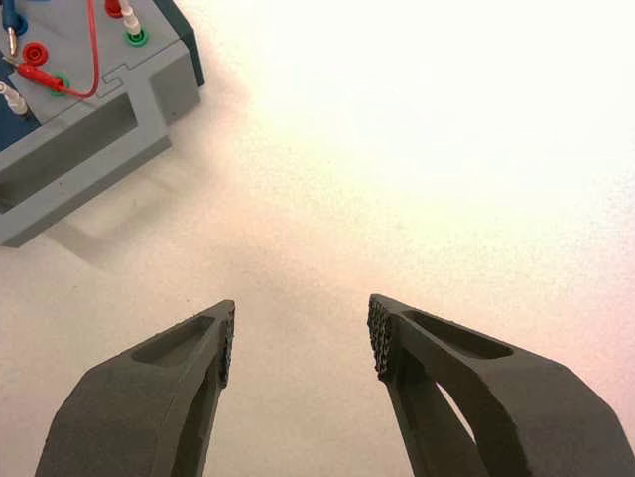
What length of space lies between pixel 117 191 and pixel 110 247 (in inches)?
1.79

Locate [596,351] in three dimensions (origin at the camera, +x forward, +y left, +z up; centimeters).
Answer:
(37.6, -23.2, -9.5)

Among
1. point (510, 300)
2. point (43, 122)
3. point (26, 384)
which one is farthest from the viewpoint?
point (510, 300)

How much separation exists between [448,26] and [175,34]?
0.247 m

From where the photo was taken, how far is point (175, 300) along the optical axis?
0.319 meters

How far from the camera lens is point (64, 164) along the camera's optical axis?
0.853 feet

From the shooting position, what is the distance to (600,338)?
1.240ft

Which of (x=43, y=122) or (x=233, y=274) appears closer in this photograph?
(x=43, y=122)

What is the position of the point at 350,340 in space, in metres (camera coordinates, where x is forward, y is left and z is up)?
(0.340, -0.025, -0.081)

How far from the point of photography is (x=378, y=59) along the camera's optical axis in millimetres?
370

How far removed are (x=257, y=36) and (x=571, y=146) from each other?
0.949ft

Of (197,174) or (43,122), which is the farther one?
(197,174)

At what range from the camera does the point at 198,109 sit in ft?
1.112

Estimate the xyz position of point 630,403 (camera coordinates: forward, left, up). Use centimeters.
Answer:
(37.6, -25.8, -13.8)

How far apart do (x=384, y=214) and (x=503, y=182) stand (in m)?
0.109

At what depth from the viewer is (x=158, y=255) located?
32.1 centimetres

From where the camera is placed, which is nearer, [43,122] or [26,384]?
[43,122]

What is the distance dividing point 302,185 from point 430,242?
0.116m

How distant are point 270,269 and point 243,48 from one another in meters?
0.188

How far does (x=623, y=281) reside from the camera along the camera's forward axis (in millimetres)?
388

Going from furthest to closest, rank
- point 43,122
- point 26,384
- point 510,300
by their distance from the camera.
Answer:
point 510,300, point 26,384, point 43,122

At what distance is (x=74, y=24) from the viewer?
0.808 ft

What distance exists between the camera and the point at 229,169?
338mm
